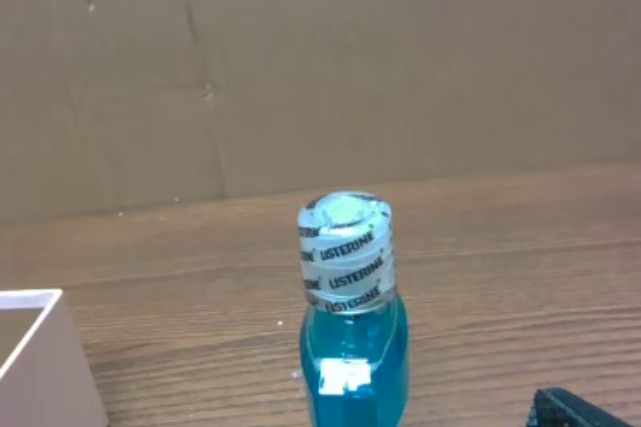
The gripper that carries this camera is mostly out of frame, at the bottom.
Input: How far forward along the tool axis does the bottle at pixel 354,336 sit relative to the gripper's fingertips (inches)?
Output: Approximately 3.3 in.
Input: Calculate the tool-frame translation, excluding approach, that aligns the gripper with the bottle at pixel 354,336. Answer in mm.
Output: Right: 34 mm, down: 46 mm.
